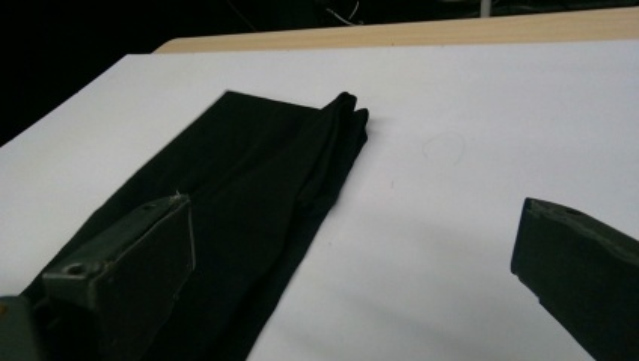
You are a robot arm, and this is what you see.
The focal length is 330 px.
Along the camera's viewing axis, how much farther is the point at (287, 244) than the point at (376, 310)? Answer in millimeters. 47 mm
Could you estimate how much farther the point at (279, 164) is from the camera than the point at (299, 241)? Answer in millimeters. 48 mm
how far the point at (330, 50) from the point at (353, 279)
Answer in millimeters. 297 mm
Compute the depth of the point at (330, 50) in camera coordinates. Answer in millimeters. 397 mm
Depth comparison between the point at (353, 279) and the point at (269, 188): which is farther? The point at (269, 188)
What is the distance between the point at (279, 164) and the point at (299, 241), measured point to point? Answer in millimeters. 75 mm
